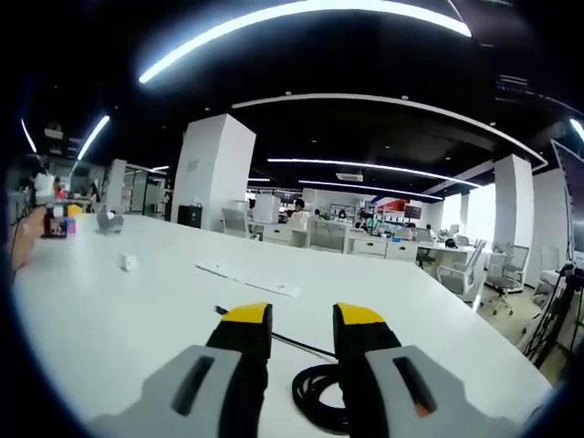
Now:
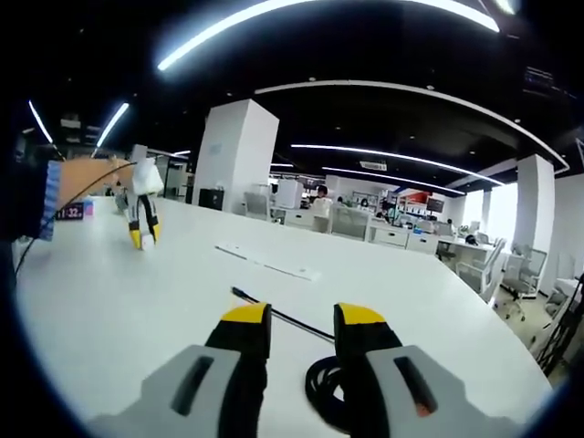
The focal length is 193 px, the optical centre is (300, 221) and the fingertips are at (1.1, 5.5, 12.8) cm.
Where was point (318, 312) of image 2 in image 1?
[300, 325]
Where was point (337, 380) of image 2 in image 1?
[321, 387]
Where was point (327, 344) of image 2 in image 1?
[309, 355]
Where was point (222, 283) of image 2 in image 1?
[205, 302]
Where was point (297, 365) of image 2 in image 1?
[282, 375]
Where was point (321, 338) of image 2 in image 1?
[303, 349]
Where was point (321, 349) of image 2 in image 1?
[304, 360]
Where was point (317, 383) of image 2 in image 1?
[302, 391]
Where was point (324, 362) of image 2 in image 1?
[308, 371]
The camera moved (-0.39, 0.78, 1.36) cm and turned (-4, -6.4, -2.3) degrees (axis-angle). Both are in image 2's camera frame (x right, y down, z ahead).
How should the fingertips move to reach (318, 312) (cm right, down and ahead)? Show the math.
Same point in image 1: (300, 325)
Lens distortion: small
With the camera's turn undone = (300, 325) rotated by (4, 6.4, 2.3) degrees = (317, 309)
Shift in y = 309 - 312 = -3 px, too small to triangulate
Depth by eye: about 27.4 cm
Right of the camera: about 2.8 cm
Down from the camera: about 14.0 cm
From the fingertips = (right, down, depth) - fingertips = (2.8, 14.0, 27.4) - (1.1, 5.5, 12.8) = (1.7, 8.5, 14.6) cm
Between the fingers? no
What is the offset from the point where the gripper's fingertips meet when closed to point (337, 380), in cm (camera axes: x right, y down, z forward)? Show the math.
Same point in image 1: (321, 387)
Lens distortion: too large to triangulate
Depth by eye: about 13.9 cm
Right of the camera: about 3.6 cm
Down from the camera: about 15.5 cm
From the fingertips = (right, down, depth) - fingertips = (3.6, 15.5, 13.9) - (1.1, 5.5, 12.8) = (2.5, 10.0, 1.1) cm
Between the fingers? no
